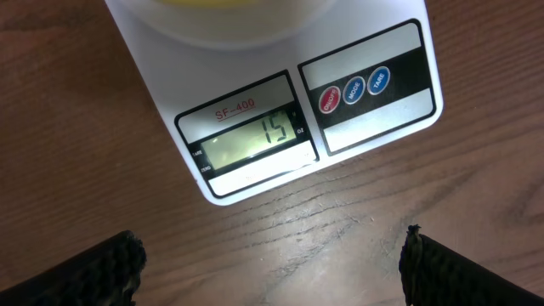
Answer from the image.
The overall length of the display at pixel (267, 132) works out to 5.1 cm.
